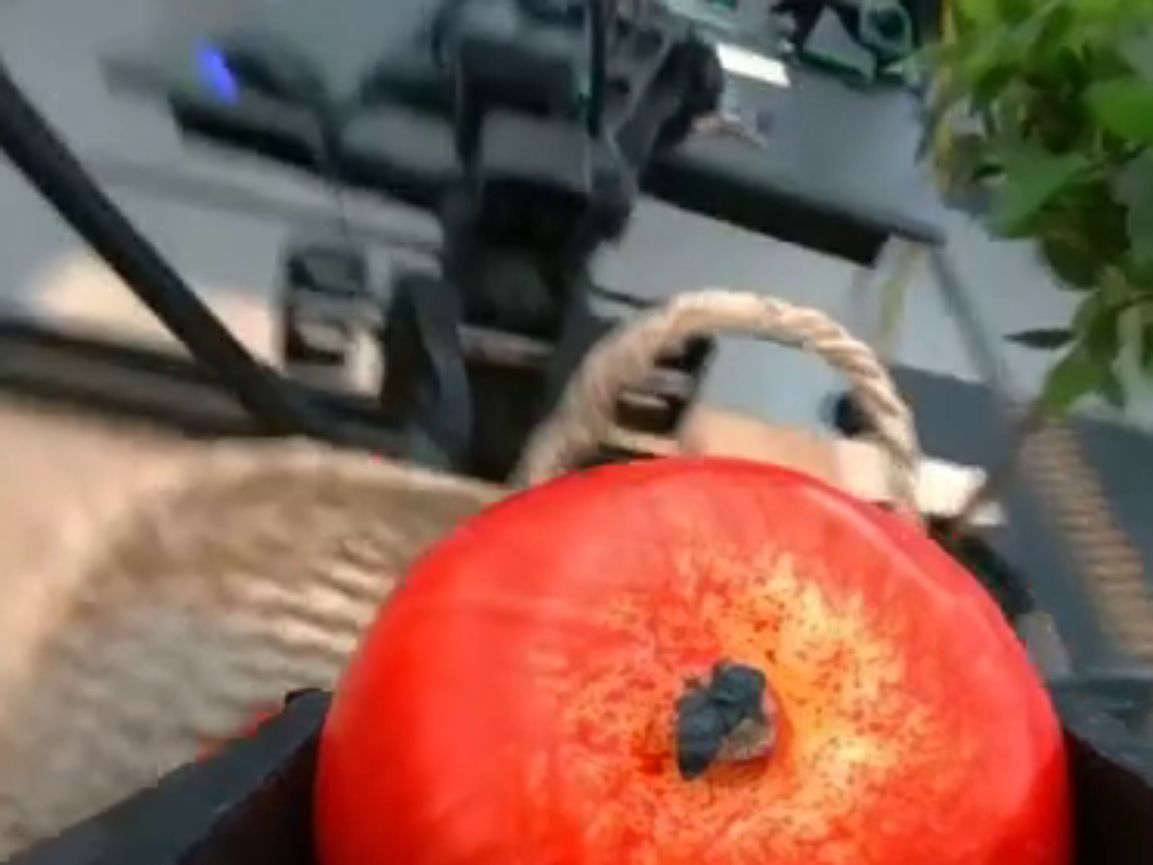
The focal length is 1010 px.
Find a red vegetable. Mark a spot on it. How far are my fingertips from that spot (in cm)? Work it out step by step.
Where the fingertips would meet: pixel (699, 730), depth ≈ 10.9 cm
Red vegetable: pixel (689, 795), depth ≈ 7.9 cm
Forward = object depth - fingertip depth = 7.9 - 10.9 = -3.0 cm
Right of the fingertips ≈ -0.4 cm
Down from the fingertips ≈ 0.0 cm
Distance = sqrt(forward^2 + right^2 + down^2) = sqrt((-3.0)^2 + (-0.4)^2 + 0.0^2) = 3.0 cm
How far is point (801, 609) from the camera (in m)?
0.087
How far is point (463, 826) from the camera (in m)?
0.078
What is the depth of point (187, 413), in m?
0.647
